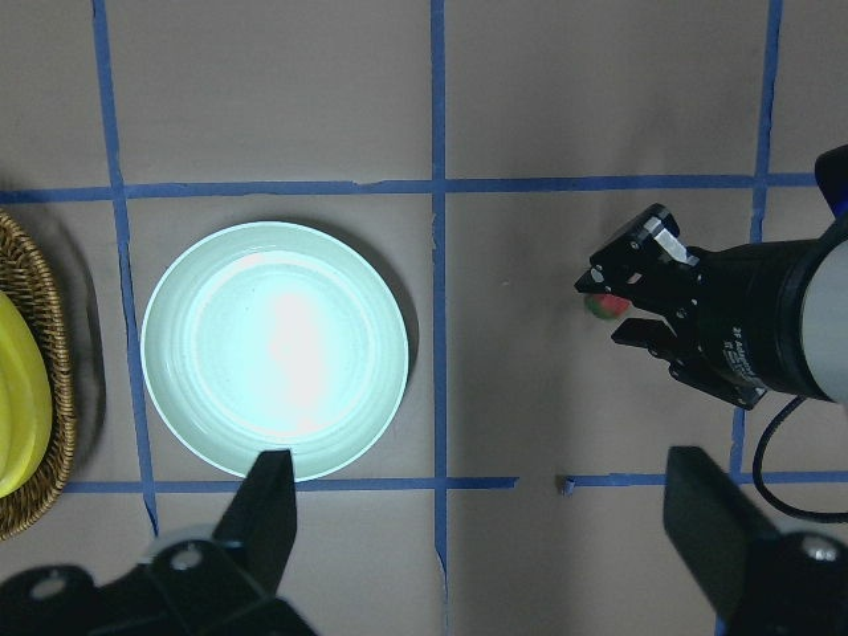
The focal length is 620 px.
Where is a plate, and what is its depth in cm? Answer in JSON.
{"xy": [274, 347], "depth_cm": 47.4}
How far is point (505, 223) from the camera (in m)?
0.463
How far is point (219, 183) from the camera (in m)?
0.457
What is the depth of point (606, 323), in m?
0.479
